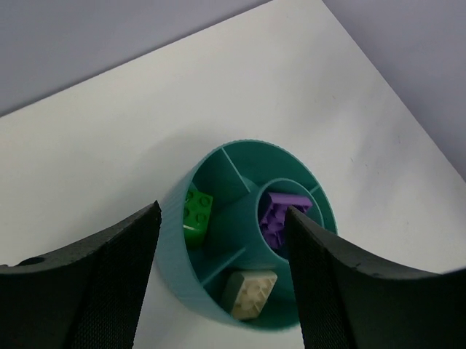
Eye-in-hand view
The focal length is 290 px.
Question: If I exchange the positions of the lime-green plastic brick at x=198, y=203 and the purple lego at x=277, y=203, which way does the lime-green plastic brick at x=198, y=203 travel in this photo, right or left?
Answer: Right

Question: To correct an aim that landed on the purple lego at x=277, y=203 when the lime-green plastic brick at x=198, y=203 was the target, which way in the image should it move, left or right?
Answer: Left

